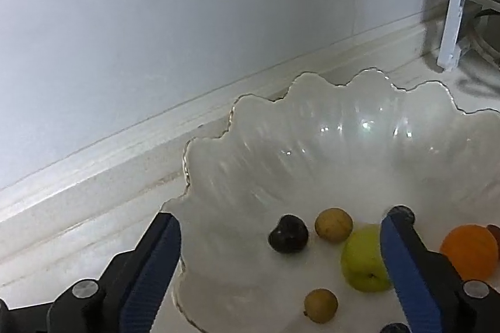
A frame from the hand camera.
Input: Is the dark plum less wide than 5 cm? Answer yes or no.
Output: yes
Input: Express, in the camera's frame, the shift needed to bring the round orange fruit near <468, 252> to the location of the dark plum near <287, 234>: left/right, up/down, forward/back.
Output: 12.4 cm to the left, 1.0 cm up and 3.5 cm forward
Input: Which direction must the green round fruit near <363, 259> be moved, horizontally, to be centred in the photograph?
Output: left
